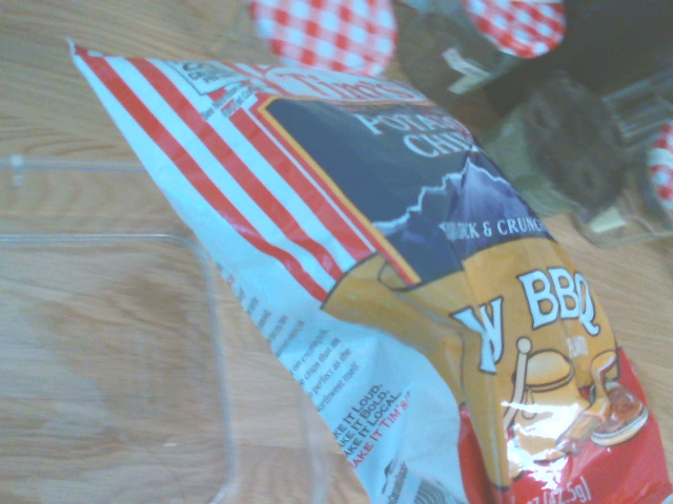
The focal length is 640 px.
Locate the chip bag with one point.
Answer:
(420, 240)

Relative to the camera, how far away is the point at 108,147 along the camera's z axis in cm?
34.2

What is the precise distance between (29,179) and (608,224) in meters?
0.371

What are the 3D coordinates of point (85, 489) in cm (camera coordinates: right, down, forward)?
(-11.9, 11.5, 30.4)

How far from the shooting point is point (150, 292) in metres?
0.338

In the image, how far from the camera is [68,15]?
13.70 inches

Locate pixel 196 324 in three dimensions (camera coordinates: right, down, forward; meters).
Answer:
(-0.076, 0.043, 0.345)

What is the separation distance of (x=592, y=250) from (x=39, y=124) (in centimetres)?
39.7

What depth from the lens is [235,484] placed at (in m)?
0.337

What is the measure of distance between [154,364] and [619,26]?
34.1cm

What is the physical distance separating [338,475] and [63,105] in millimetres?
250

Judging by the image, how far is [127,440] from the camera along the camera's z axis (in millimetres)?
317

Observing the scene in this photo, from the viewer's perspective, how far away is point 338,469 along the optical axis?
1.191ft

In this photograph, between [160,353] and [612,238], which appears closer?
[160,353]

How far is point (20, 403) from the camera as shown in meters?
0.298

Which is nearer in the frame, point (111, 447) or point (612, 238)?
point (111, 447)

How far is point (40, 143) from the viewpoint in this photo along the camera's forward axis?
1.072 ft
